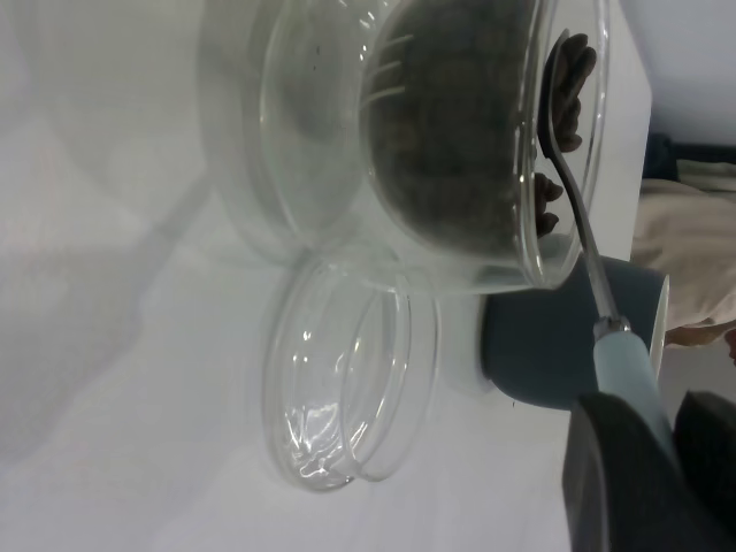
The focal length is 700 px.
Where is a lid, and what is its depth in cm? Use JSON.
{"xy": [351, 362], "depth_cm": 27.3}
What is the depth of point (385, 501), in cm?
32.5
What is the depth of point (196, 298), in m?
0.189
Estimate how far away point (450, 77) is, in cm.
15.3
